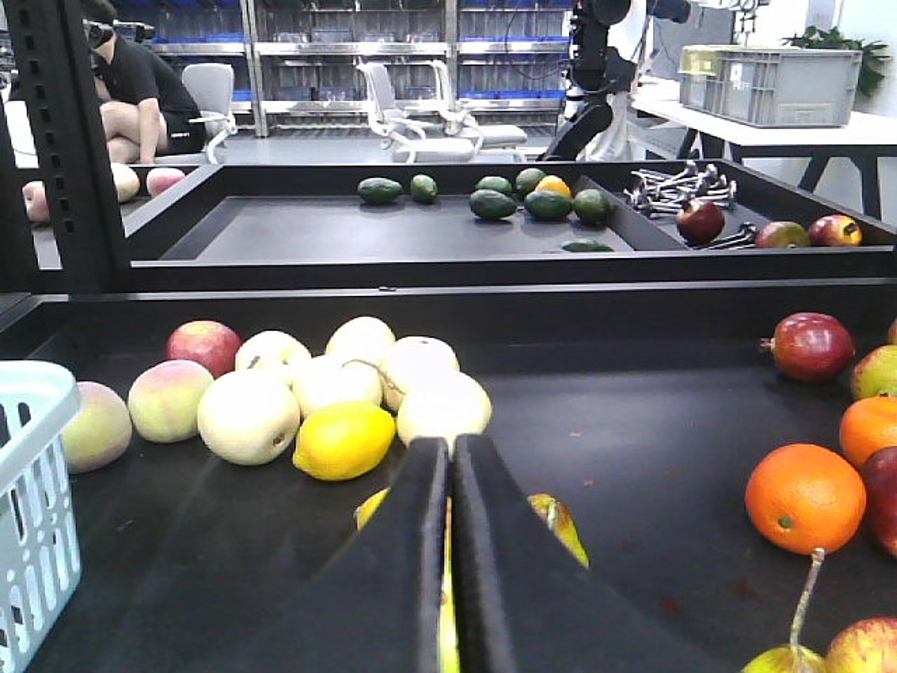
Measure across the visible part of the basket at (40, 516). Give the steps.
Physical span ≈ 17.5 cm
Edge pixels: (40, 362), (40, 645)
Span in the image = 645 - 362 = 283 px
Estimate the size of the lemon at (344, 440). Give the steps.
Physical span ≈ 8.0 cm
Edge pixels: (297, 440), (391, 440)
Span in the image = 391 - 297 = 94 px
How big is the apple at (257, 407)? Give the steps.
Physical span ≈ 8.1 cm
Edge pixels: (213, 451), (283, 382)
Span in the image = √((283 - 213)² + (451 - 382)²) = 98 px
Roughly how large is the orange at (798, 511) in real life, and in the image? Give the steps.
Physical span ≈ 7.7 cm
Edge pixels: (782, 545), (830, 450)
Span in the image = √((830 - 782)² + (545 - 450)²) = 106 px
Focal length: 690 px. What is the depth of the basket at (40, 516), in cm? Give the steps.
Distance from the camera = focal length · physical span / span in the image = 690 · 17.5 / 283 = 42.7 cm
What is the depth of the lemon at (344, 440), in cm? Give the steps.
Distance from the camera = focal length · physical span / span in the image = 690 · 8.0 / 94 = 58.7 cm
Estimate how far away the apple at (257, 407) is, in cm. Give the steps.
Distance from the camera = focal length · physical span / span in the image = 690 · 8.1 / 98 = 57.0 cm
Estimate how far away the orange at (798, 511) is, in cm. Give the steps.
Distance from the camera = focal length · physical span / span in the image = 690 · 7.7 / 106 = 50.1 cm
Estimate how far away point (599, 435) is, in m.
0.66
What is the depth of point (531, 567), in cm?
7.7
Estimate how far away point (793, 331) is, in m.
0.74
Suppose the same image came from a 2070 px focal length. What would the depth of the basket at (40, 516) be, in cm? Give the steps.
Distance from the camera = focal length · physical span / span in the image = 2070 · 17.5 / 283 = 128.0 cm
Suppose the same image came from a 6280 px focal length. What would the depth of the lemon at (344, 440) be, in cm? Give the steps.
Distance from the camera = focal length · physical span / span in the image = 6280 · 8.0 / 94 = 534.5 cm
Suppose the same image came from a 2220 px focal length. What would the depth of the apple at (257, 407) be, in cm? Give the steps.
Distance from the camera = focal length · physical span / span in the image = 2220 · 8.1 / 98 = 183.5 cm
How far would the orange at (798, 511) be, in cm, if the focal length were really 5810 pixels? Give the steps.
Distance from the camera = focal length · physical span / span in the image = 5810 · 7.7 / 106 = 422.0 cm
